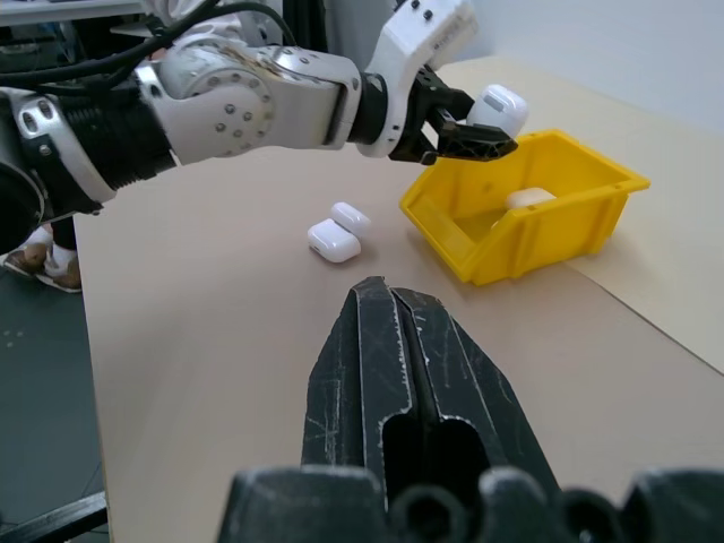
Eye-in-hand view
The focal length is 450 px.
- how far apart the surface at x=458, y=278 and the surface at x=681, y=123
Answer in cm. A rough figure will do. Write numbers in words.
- Forty-six centimetres
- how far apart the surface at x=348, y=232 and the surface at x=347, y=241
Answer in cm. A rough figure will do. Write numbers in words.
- One centimetre
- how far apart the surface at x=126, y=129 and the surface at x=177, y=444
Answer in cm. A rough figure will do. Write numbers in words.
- Nineteen centimetres
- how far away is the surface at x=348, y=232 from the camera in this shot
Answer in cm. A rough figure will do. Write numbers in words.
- Forty centimetres
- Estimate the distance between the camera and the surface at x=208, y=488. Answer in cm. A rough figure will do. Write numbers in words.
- Twenty-five centimetres
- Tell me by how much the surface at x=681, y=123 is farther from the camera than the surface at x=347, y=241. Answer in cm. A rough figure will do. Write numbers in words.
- Twenty-one centimetres
